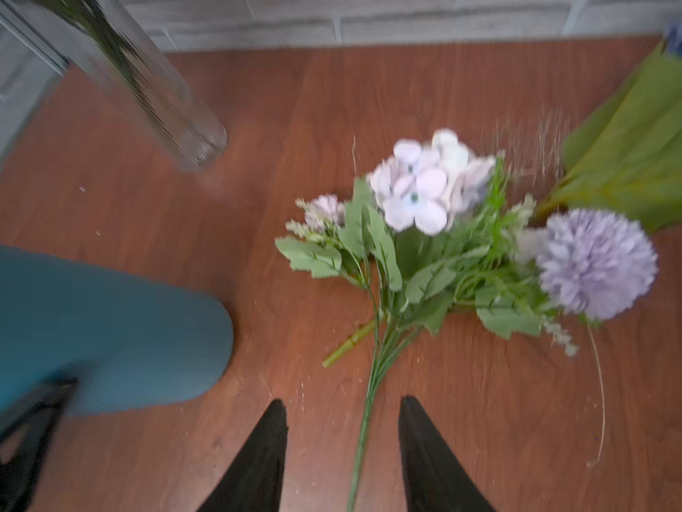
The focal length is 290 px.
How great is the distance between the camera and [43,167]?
1.561ft

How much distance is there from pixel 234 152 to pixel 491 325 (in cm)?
36.9

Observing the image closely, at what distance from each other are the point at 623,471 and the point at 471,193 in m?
0.225

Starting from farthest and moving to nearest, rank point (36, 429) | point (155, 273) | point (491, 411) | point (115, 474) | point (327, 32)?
point (327, 32) → point (155, 273) → point (115, 474) → point (491, 411) → point (36, 429)

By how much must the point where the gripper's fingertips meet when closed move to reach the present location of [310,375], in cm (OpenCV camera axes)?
(-3.2, 5.8, 18.4)

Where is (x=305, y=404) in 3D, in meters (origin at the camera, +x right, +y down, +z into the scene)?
(-0.033, 0.130, 0.272)

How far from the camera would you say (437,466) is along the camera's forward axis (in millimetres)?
67

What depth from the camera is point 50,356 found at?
0.484ft

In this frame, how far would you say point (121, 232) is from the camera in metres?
0.392

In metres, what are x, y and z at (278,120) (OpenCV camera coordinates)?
(-0.088, -0.178, 0.402)

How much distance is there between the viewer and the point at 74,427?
0.315m

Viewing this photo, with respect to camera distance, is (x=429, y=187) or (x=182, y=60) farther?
(x=182, y=60)

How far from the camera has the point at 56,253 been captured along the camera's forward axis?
1.326ft

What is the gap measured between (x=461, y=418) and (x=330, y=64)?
446mm

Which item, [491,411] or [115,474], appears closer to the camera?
[491,411]

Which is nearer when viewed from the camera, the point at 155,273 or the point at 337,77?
the point at 155,273

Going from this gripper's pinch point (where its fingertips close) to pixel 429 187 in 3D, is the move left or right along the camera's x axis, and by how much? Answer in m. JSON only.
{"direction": "right", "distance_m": 0.059}

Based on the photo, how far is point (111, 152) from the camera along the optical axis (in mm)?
451

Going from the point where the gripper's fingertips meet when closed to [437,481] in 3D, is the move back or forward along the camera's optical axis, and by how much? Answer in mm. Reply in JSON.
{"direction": "back", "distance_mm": 31}

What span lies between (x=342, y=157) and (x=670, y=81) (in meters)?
0.292

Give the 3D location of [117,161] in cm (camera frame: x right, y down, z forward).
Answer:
(-34.1, -13.6, 44.2)

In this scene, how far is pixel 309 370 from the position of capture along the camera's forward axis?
0.924 feet

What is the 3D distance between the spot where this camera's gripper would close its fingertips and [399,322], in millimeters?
160

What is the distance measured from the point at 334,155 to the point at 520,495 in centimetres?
35.4

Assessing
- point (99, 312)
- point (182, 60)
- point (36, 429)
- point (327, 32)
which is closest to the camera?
point (36, 429)

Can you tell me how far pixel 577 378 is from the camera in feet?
0.771

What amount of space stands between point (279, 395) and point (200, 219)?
22.6cm
